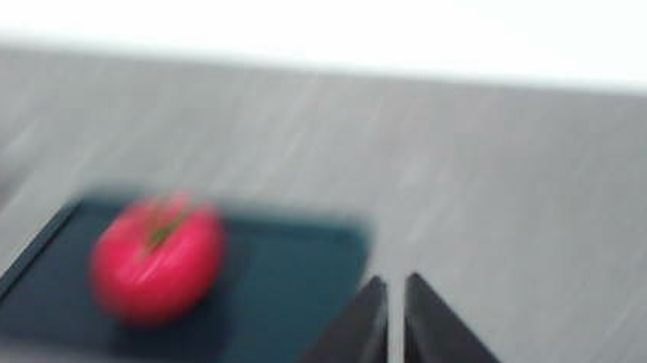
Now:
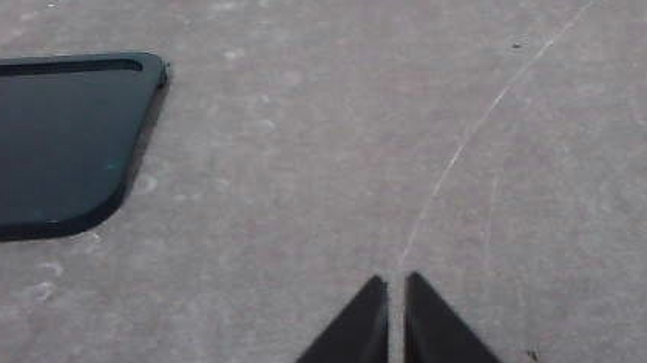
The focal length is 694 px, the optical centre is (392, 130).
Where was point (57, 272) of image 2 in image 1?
out of view
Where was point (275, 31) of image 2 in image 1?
[451, 211]
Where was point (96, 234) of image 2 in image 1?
out of view
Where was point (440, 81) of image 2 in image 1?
[577, 292]
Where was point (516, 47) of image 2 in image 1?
[646, 263]
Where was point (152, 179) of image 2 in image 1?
hidden
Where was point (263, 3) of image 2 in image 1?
[443, 176]
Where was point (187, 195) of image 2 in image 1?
out of view
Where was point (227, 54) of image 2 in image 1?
[413, 231]
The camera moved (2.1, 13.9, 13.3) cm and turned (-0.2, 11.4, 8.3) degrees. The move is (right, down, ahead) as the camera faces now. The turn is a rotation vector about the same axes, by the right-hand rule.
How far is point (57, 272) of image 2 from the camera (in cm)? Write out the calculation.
Same point in image 1: out of view, so can't triangulate
Estimated depth ≈ 29.1 cm
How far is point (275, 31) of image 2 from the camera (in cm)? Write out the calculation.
Same point in image 1: (451, 211)
Lens distortion: small
With the camera's turn undone = (451, 211) rotated by (0.2, -11.4, -8.3) degrees = (324, 209)
Shift in y = 209 - 31 = 178 px
Pixels from centre = 209 - 130 = 79 px
Depth = (focal length × move down - pixels from centre × move ahead) / shift = (694 × 13.9 - 79 × 13.3) / 178 = (9646.6 - 1050.7) / 178 = 8595.9 / 178 = 48.3 cm
